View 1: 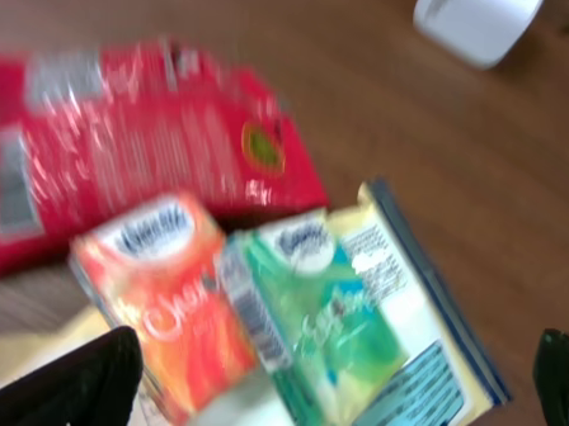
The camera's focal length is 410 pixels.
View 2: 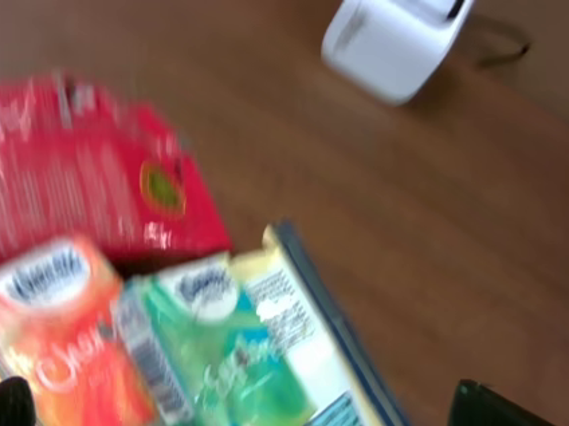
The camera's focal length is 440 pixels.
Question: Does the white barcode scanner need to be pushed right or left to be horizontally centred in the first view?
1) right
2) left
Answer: 2

